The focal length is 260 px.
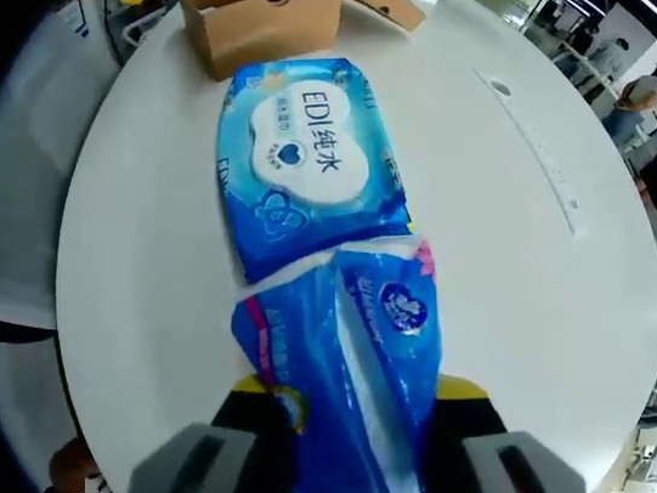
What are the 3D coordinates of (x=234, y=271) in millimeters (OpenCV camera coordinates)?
(-62, 16, 161)

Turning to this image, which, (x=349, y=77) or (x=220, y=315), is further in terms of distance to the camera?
(x=349, y=77)

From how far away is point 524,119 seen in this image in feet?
0.845

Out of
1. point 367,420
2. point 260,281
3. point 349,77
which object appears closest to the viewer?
point 367,420

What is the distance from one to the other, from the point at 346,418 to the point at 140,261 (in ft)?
0.590

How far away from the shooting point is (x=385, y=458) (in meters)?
0.058

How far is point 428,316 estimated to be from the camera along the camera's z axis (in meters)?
0.083

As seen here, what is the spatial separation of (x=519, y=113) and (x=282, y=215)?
36.8cm

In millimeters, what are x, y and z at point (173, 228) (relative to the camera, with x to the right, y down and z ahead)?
(-117, -14, 167)

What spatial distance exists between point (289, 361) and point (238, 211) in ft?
0.307

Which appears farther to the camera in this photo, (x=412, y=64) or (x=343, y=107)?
(x=412, y=64)

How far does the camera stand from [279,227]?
0.459ft

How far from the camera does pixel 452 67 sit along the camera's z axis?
27.5 centimetres

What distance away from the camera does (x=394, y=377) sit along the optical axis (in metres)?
0.070

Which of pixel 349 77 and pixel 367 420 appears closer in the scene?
pixel 367 420

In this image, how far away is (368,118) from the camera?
0.548ft

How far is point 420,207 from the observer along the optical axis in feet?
0.618

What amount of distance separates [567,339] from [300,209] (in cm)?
27.6

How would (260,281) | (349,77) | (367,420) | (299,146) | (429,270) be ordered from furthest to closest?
(349,77) > (299,146) > (260,281) > (429,270) > (367,420)

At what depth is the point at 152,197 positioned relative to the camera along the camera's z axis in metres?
0.174

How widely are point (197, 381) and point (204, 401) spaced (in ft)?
0.045

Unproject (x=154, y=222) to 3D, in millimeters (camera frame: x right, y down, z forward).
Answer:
(-137, -19, 167)

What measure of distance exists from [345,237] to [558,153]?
0.367 metres
